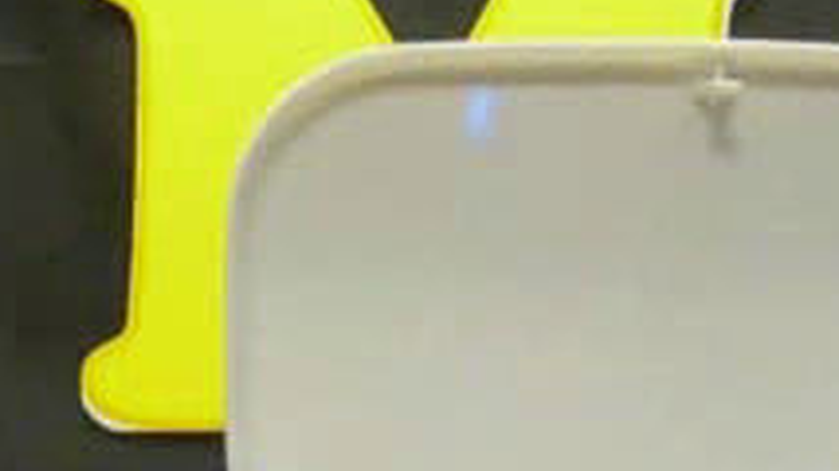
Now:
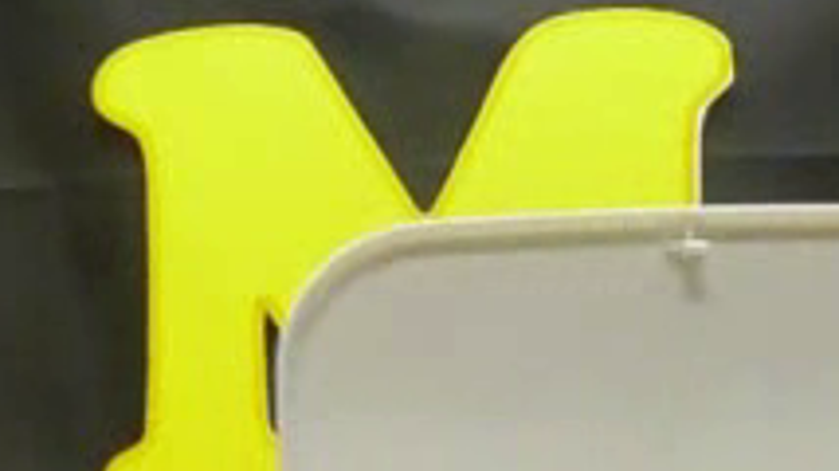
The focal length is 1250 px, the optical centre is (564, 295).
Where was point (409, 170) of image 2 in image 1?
[417, 56]
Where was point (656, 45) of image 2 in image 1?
out of view
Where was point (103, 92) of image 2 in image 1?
out of view
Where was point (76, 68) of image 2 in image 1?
out of view
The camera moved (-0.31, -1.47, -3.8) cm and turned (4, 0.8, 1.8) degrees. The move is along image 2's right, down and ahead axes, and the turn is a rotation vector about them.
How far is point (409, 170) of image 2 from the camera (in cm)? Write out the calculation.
In image 1: (417, 56)
Lens distortion: too large to triangulate
Depth by eye ≈ 63.1 cm
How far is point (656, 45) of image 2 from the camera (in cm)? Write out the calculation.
In image 1: out of view, so can't triangulate
Depth by eye ≈ 65.5 cm
